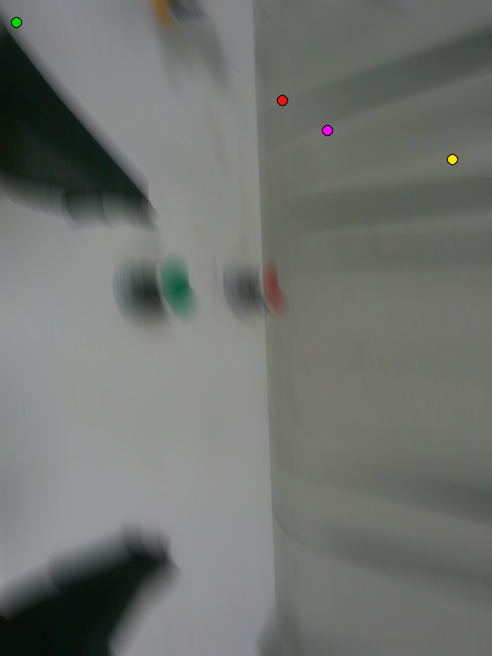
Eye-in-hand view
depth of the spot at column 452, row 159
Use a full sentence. The spot at column 452, row 159 lies at roughly 523mm from the camera.
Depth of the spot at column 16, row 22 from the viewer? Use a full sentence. In camera coordinates, the spot at column 16, row 22 has a depth of 344mm.
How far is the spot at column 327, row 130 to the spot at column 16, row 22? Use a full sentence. Measured in 3D, the distance from the spot at column 327, row 130 to the spot at column 16, row 22 is 435mm.
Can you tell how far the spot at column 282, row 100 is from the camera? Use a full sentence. From where the picture was taken, the spot at column 282, row 100 is about 680mm away.
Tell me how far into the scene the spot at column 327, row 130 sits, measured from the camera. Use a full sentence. From the lens, the spot at column 327, row 130 is about 630mm away.
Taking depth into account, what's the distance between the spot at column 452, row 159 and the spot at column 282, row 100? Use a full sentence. Between the spot at column 452, row 159 and the spot at column 282, row 100, the distance is 305mm.
